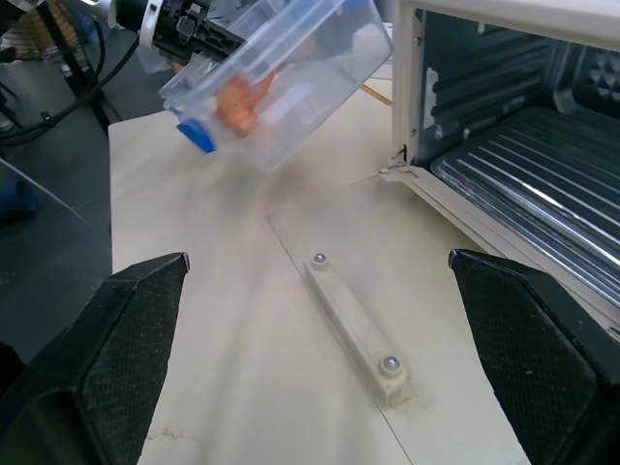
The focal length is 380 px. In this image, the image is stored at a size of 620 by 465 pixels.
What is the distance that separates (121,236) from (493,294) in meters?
0.388

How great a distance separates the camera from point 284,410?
0.801 ft

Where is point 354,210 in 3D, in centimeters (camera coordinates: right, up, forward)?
(5.1, 2.0, 37.8)

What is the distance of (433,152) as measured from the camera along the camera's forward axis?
1.221 feet

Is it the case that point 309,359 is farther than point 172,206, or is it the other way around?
point 172,206

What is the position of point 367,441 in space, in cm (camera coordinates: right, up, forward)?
(3.8, -12.4, 22.3)

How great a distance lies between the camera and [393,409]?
0.232 m

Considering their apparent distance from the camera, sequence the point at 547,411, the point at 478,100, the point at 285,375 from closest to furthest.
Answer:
the point at 547,411
the point at 285,375
the point at 478,100

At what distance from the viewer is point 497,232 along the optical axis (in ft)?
0.926

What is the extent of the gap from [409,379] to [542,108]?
32.5cm

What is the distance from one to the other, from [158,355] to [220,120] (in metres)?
0.277

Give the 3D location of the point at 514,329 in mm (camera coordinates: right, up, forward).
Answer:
(42, -20, 75)

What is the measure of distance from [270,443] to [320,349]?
68 mm

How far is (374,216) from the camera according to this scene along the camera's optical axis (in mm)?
367

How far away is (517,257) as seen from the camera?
0.264 meters

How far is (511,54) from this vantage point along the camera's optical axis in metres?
0.344

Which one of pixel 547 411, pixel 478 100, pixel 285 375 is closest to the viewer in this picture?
pixel 547 411

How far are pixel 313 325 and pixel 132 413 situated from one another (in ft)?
0.739

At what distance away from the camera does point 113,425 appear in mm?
62

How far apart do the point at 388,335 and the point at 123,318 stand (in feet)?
0.755

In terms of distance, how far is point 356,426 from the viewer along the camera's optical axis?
0.753ft

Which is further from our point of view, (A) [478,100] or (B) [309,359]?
(A) [478,100]
